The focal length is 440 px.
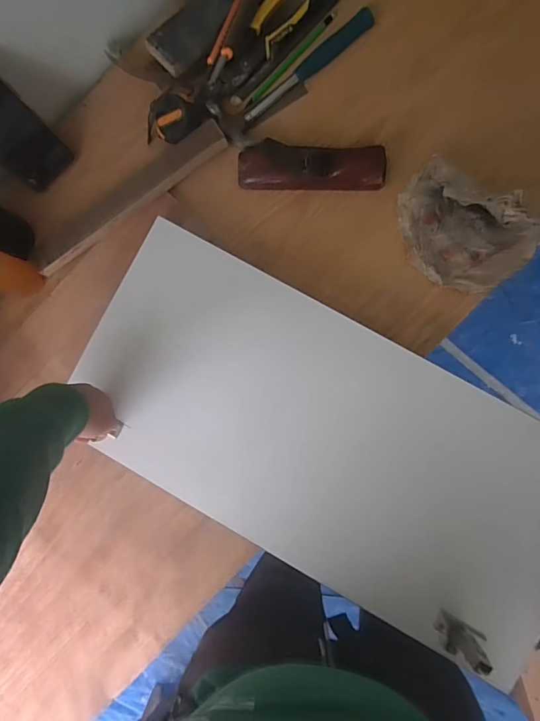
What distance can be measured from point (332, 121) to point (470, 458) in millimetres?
489

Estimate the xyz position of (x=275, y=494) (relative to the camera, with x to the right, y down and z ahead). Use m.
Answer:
(0.008, 0.178, 0.584)

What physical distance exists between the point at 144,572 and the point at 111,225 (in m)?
0.482

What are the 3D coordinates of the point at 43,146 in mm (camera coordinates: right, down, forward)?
(-302, -284, 582)

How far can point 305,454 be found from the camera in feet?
1.924

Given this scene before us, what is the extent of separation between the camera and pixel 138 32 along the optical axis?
2.042 ft

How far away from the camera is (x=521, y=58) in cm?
60.6

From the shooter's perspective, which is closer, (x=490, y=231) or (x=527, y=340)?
(x=490, y=231)

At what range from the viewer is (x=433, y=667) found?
511mm

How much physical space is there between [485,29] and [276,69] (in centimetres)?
29.8

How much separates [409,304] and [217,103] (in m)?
0.384

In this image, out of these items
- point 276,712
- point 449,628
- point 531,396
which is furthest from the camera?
point 531,396

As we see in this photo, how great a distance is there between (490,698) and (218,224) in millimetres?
1381

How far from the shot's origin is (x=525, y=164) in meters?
0.589

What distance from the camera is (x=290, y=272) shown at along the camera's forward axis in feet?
1.987

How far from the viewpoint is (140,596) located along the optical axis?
60.1 cm

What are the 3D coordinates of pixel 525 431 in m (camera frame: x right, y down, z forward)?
(0.306, 0.085, 0.524)

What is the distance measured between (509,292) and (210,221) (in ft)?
3.025

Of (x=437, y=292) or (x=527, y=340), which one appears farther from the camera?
(x=527, y=340)

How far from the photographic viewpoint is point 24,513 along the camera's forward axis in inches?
13.97

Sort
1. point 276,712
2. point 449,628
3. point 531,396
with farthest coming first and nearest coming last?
point 531,396
point 449,628
point 276,712

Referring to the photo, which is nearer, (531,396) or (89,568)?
(89,568)

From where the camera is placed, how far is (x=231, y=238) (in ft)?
1.997
